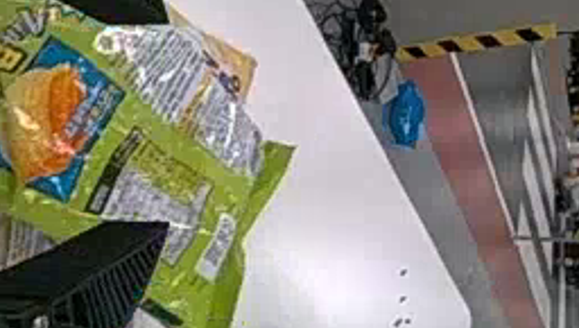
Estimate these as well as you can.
the spot at column 161, row 202 further from lens than the green bag at column 53, row 123
Answer yes or no.
Answer:
yes
the spot at column 512, row 30 further from lens than the spot at column 283, row 12
Answer yes or no.
Answer:
yes
the spot at column 268, row 247 further from lens than the spot at column 543, row 249
Answer yes or no.
Answer:
no
the spot at column 243, row 154 further from lens than the spot at column 295, row 10
Answer yes or no.
Answer:
no
Kindly provide the distance between the green bag at column 53, row 123 and the spot at column 243, row 154. Report lengths in millimetres.
Answer:
Straight-line distance, the green bag at column 53, row 123 to the spot at column 243, row 154: 161 millimetres.
What is the direct line distance between the spot at column 268, row 247 and the spot at column 543, row 249? Report lengths in millimetres.
Answer:
The direct distance between the spot at column 268, row 247 and the spot at column 543, row 249 works out to 7154 millimetres.
